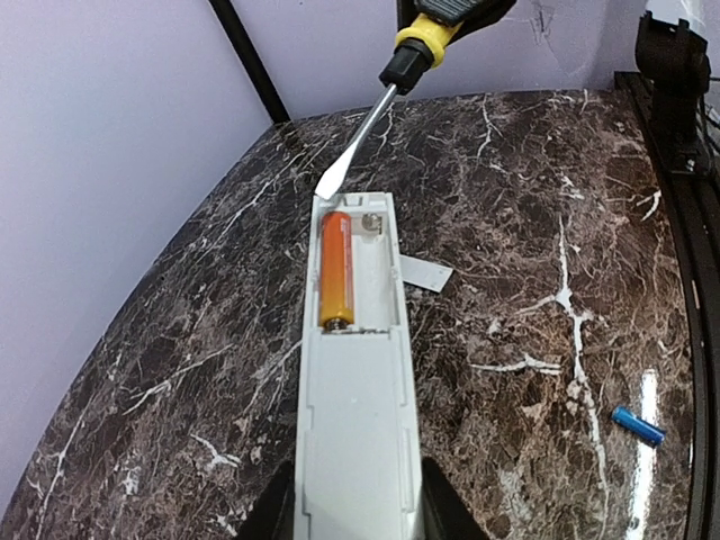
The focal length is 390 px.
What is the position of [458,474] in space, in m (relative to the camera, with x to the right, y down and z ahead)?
(0.074, 0.139, 0.233)

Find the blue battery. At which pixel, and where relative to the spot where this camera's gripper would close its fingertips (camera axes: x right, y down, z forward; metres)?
(637,425), offset (0.190, 0.049, 0.103)

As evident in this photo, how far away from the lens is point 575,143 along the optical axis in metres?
0.411

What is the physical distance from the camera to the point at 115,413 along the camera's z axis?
1.265 feet

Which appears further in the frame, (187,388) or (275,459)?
(187,388)

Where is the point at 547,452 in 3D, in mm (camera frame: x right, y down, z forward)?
(132, 122, 218)

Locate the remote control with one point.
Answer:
(354,371)

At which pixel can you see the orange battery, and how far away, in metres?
(336, 270), 0.116 metres

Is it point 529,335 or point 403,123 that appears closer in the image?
point 529,335

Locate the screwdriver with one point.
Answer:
(360, 141)

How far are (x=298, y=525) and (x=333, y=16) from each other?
79.1cm

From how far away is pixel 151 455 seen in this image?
0.328 meters

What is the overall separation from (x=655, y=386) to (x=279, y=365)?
321 mm

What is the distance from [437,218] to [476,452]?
251 millimetres

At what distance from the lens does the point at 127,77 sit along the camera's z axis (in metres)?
0.535

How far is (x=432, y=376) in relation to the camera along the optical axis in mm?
291

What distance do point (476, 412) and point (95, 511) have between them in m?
0.402

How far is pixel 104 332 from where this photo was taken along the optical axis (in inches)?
21.04

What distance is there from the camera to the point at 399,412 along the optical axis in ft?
0.286

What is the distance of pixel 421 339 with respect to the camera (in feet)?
1.046

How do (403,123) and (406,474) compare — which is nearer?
(406,474)
